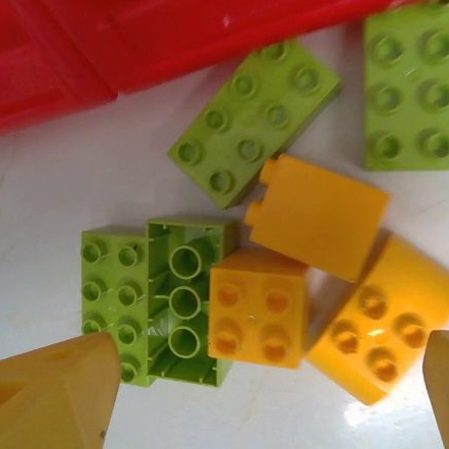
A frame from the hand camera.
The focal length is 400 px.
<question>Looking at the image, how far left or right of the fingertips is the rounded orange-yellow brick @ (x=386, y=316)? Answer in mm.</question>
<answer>For the rounded orange-yellow brick @ (x=386, y=316): 42 millimeters right.</answer>
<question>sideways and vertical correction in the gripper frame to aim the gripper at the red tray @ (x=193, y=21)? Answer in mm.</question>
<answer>Aligning the claw with the red tray @ (x=193, y=21) in the gripper frame takes 24 millimeters left and 69 millimeters up.</answer>
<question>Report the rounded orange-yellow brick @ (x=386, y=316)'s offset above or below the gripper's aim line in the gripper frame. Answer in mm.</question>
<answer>The TCP, moving up or down in the tool frame to center on the rounded orange-yellow brick @ (x=386, y=316), needs to go 26 millimeters down.</answer>
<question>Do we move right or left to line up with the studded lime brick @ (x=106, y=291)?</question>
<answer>Should be left.</answer>
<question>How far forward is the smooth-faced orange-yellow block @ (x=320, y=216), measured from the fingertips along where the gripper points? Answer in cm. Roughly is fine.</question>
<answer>The smooth-faced orange-yellow block @ (x=320, y=216) is 5 centimeters ahead.</answer>
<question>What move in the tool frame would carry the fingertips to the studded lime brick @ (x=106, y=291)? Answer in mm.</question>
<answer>Measured from the fingertips in the gripper's own frame, the studded lime brick @ (x=106, y=291) lies 67 millimeters left, 32 millimeters down and 63 millimeters forward.</answer>
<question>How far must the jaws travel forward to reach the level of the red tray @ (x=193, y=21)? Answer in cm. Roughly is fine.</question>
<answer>7 centimeters ahead.</answer>
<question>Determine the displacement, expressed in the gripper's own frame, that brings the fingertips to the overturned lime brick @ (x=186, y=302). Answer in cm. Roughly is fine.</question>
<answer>In the gripper's frame, the offset from the fingertips to the overturned lime brick @ (x=186, y=302) is 3 centimeters left, 3 centimeters down and 6 centimeters forward.</answer>
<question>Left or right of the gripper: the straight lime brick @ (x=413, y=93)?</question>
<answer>Right!</answer>
